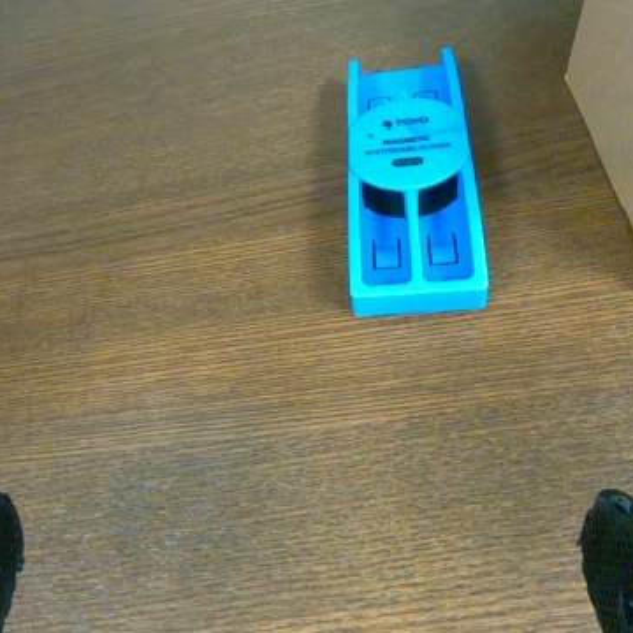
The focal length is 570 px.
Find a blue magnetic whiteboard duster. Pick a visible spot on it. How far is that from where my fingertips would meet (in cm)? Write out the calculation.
Where the fingertips would meet: pixel (301, 520), depth ≈ 9.5 cm
Blue magnetic whiteboard duster: pixel (417, 238), depth ≈ 22.3 cm
Forward = object depth - fingertip depth = 22.3 - 9.5 = 12.8 cm
Right of the fingertips ≈ 4.4 cm
Down from the fingertips ≈ -6.5 cm
Distance = sqrt(forward^2 + right^2 + down^2) = sqrt(12.8^2 + 4.4^2 + (-6.5)^2) = 15.0 cm
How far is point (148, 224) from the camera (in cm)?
28.0
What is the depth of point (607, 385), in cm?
20.3
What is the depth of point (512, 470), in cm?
19.4
